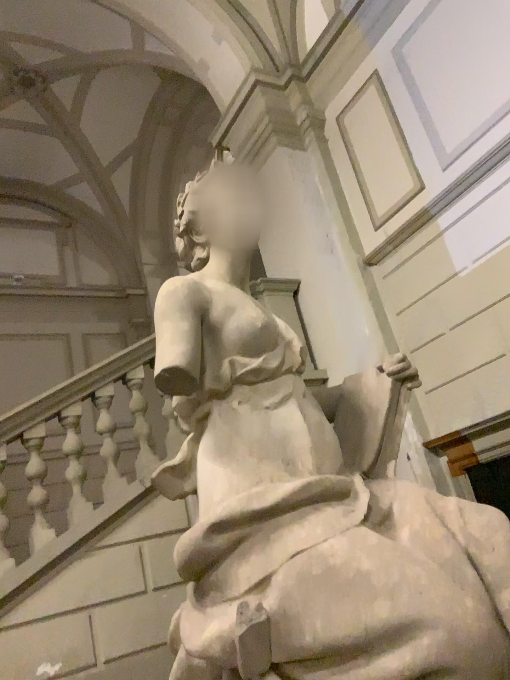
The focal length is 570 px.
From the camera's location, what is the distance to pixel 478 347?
3939 millimetres

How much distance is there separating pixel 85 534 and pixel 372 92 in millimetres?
4082

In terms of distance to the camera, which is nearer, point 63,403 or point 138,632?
point 138,632

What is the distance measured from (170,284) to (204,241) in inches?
15.7

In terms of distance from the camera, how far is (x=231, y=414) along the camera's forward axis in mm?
2221

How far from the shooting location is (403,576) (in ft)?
5.43

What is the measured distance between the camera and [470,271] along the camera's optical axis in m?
4.01

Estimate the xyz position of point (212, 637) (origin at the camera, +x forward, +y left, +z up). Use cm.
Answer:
(176, 13, -94)

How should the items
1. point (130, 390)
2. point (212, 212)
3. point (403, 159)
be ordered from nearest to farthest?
point (212, 212) < point (130, 390) < point (403, 159)

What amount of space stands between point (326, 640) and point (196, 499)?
0.67 metres

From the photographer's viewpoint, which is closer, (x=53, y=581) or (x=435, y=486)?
(x=53, y=581)

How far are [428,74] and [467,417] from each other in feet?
8.53

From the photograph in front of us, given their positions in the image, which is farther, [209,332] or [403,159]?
[403,159]

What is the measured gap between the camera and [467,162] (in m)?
4.02

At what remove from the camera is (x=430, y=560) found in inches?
69.9

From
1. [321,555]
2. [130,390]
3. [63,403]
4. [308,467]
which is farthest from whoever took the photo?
[130,390]

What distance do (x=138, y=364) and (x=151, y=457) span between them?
0.71 m

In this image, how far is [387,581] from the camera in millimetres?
1646

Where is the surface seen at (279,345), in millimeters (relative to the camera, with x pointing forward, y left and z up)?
(2312, -103, -51)

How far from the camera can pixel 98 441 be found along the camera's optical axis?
147 inches

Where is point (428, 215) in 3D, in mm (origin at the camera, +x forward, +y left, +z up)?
(4344, -1332, 901)

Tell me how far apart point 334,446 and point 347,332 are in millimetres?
2430

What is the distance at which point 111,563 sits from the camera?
3.31 m
